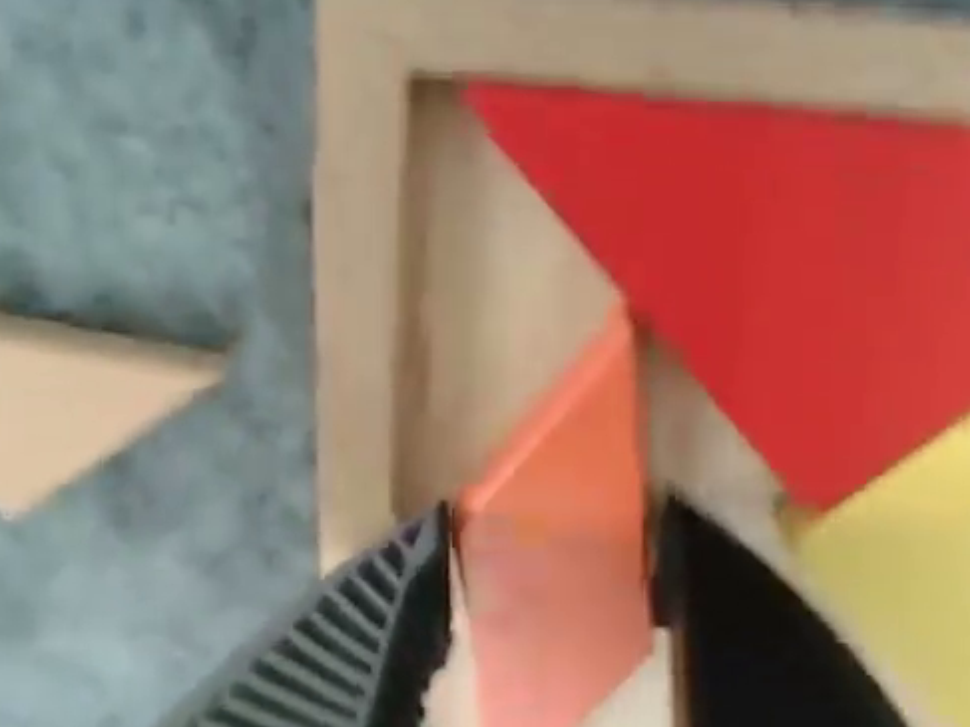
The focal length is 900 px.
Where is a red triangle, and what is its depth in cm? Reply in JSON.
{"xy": [855, 275], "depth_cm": 11.0}
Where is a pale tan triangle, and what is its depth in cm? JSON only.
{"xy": [26, 401], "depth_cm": 11.2}
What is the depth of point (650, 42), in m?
0.098
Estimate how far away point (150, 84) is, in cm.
10.5
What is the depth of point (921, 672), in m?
0.134
